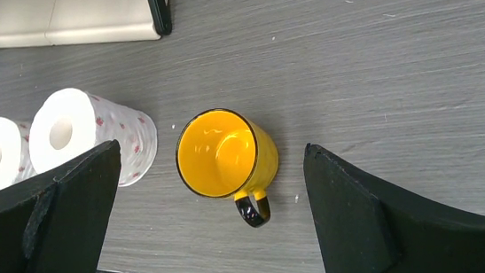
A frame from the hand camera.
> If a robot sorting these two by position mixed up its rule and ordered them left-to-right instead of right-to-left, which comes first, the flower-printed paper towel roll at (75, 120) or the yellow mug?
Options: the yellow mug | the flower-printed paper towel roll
the flower-printed paper towel roll
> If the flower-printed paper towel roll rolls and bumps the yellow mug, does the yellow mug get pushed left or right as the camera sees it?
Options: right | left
right
